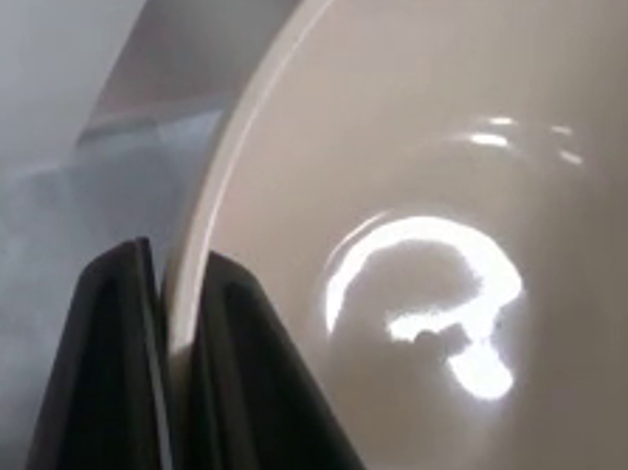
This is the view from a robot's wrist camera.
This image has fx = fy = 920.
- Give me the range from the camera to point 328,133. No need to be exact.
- roughly 154 mm
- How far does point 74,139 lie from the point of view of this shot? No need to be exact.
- roughly 699 mm
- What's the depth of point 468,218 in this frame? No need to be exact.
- roughly 182 mm
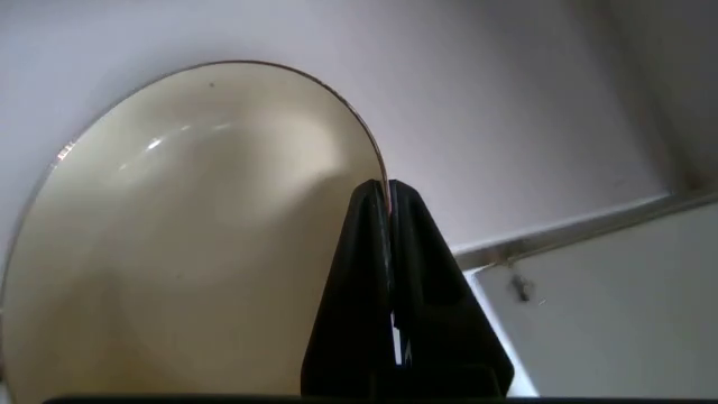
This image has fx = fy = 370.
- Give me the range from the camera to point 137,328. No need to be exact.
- roughly 141 mm
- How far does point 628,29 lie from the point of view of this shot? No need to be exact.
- roughly 167 mm
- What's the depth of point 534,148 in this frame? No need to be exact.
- roughly 168 mm
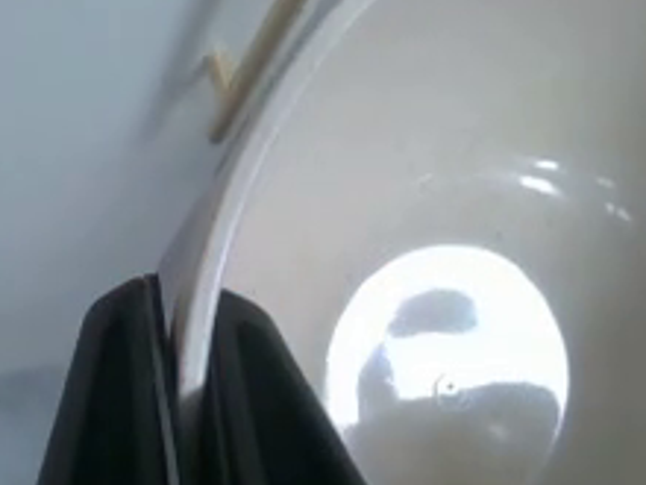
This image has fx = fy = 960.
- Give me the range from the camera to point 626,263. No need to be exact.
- roughly 186 mm
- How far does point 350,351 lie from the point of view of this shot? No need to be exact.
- roughly 175 mm
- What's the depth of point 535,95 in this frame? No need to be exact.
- roughly 168 mm
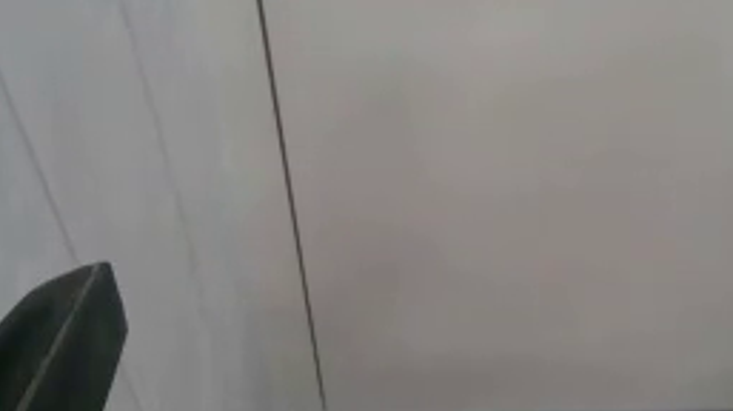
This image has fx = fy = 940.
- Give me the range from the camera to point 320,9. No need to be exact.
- roughly 468 mm
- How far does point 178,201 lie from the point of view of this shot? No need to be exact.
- roughly 418 mm
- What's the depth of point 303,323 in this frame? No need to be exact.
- roughly 636 mm
